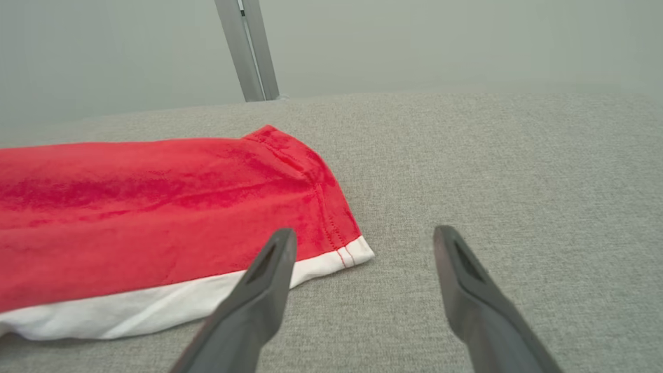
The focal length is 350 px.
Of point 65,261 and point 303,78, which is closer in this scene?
point 65,261

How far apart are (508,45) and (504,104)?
41.1 cm

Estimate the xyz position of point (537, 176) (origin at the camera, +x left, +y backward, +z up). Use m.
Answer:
(-0.144, -0.233, 0.007)

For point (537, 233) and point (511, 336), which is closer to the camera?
point (511, 336)

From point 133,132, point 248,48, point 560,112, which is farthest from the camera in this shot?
point 248,48

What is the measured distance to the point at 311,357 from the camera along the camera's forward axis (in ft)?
0.498

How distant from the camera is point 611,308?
153mm

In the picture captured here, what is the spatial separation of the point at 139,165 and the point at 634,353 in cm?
27.8

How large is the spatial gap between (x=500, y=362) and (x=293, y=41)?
0.691 m

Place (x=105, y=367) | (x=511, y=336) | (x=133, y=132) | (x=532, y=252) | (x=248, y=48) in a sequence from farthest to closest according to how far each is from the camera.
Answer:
1. (x=248, y=48)
2. (x=133, y=132)
3. (x=532, y=252)
4. (x=105, y=367)
5. (x=511, y=336)

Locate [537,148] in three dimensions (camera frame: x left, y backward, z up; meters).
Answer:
(-0.160, -0.261, 0.029)

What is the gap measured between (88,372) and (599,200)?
301 mm

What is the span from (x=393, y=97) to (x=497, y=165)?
157 millimetres

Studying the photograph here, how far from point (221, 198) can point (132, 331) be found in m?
0.085

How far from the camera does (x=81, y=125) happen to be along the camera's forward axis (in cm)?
40.8

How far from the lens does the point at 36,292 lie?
0.532 feet

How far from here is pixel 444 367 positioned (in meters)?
0.142

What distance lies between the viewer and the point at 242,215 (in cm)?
20.2

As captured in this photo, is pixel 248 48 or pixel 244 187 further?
pixel 248 48

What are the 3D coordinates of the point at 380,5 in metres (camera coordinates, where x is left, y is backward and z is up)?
(-0.088, -0.625, 0.320)

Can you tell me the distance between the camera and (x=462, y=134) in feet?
0.941

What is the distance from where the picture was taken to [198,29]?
25.95 inches

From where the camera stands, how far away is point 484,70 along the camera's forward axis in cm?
68.1
